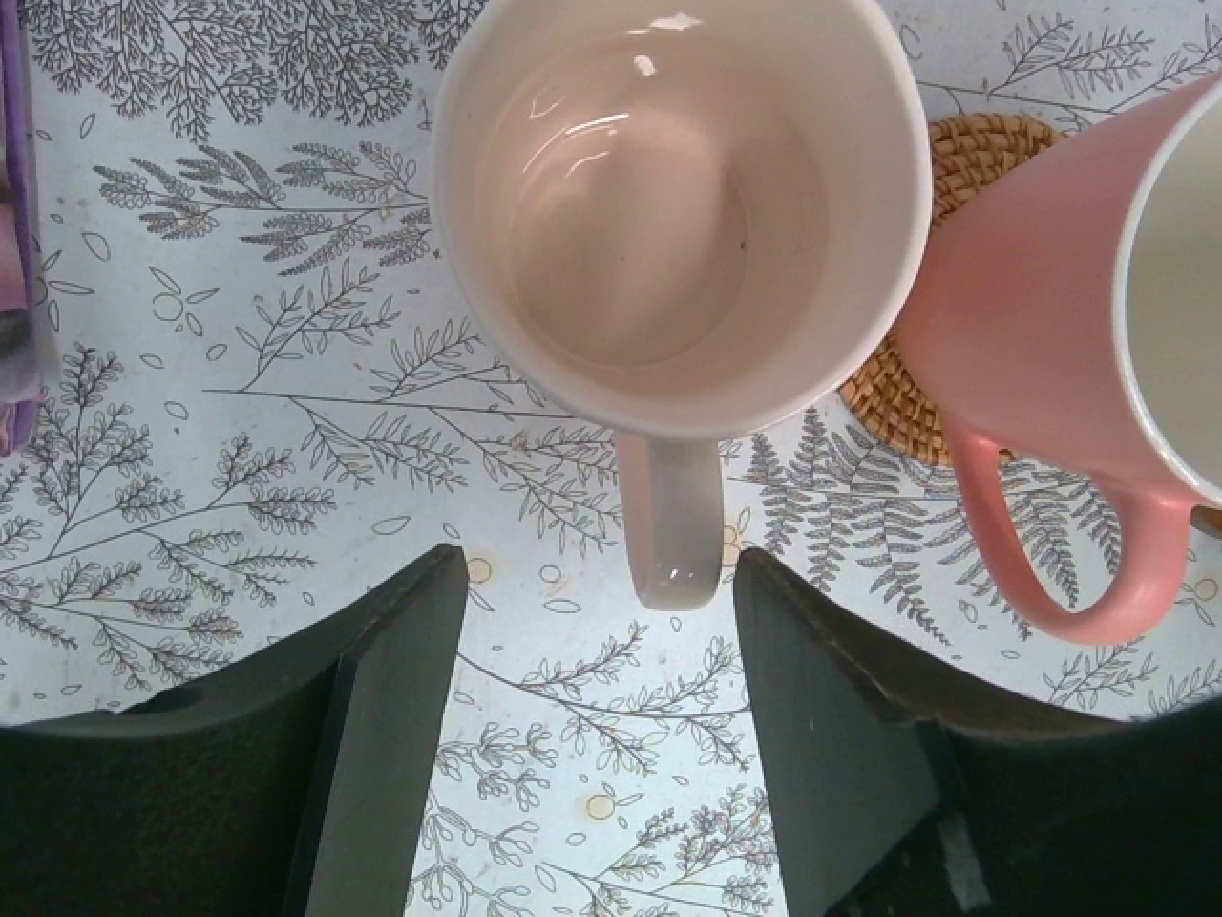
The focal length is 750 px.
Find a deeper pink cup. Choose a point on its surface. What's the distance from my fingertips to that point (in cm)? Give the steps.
Where the fingertips would meet: at (597, 562), depth ≈ 14.9 cm
Deeper pink cup: at (1060, 362), depth ≈ 13.8 cm
Ahead = object depth - fingertip depth = 13.8 - 14.9 = -1.1 cm
Right of the fingertips ≈ 8.7 cm
Down from the fingertips ≈ -3.9 cm
Distance = sqrt(ahead^2 + right^2 + down^2) = sqrt((-1.1)^2 + 8.7^2 + (-3.9)^2) = 9.6 cm
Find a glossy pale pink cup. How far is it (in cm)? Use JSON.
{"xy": [671, 191], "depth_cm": 20.7}
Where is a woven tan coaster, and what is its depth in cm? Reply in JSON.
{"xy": [900, 411], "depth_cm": 23.0}
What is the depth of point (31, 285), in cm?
19.9
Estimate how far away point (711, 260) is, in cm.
21.1
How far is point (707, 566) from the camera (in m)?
0.15
